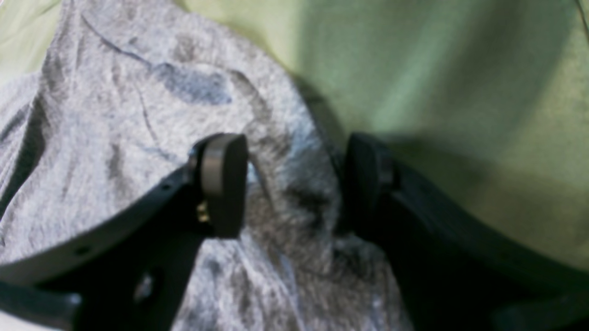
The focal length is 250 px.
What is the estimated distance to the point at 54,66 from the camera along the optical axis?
6.88 inches

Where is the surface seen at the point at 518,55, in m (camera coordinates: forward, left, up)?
(0.093, -0.084, 0.041)

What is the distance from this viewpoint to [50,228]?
15.2cm

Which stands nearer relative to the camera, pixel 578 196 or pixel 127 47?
pixel 578 196

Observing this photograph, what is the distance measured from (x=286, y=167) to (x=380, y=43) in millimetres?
69

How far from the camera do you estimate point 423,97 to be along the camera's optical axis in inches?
4.01

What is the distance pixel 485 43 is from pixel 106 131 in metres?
0.198

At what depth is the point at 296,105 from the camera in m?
0.115

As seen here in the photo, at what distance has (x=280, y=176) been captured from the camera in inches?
4.16

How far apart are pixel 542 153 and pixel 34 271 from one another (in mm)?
143

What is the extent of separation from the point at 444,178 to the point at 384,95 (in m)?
0.042

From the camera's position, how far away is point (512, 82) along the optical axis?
93mm

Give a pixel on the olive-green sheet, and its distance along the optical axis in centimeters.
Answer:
[437, 82], 10.1 centimeters

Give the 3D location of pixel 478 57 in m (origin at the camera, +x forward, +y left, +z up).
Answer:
(0.097, -0.071, 0.042)

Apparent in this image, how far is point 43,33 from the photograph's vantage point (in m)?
0.208

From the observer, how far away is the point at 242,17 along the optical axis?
0.140 metres

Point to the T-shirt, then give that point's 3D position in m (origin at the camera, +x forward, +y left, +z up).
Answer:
[138,101], at (0.148, 0.092, 0.038)

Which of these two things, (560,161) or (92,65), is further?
(92,65)

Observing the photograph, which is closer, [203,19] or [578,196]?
[578,196]
